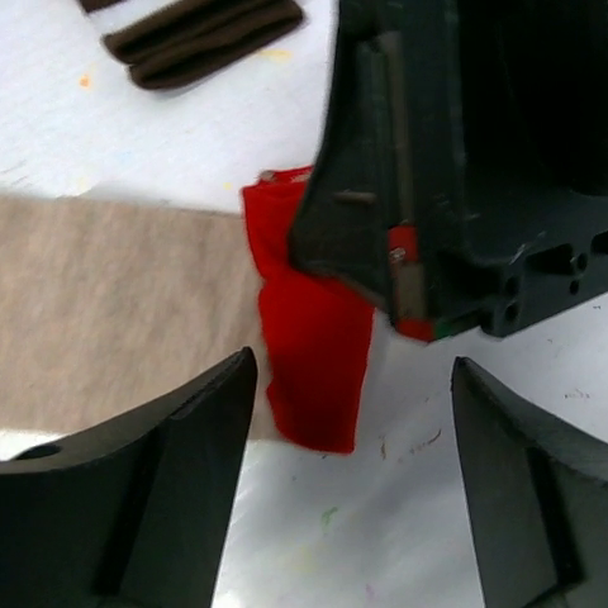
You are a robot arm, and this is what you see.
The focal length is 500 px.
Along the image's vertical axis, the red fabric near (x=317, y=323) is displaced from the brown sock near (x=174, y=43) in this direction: down.
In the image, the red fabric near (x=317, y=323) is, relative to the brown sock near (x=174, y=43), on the right.
